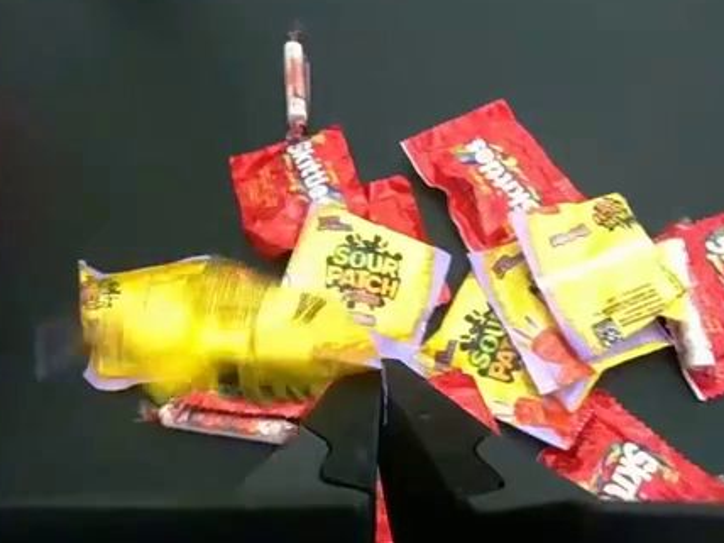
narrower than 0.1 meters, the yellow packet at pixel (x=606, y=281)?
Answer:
Yes
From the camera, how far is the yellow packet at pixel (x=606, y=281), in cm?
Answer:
26.0 centimeters
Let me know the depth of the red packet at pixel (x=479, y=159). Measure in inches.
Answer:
12.3 inches
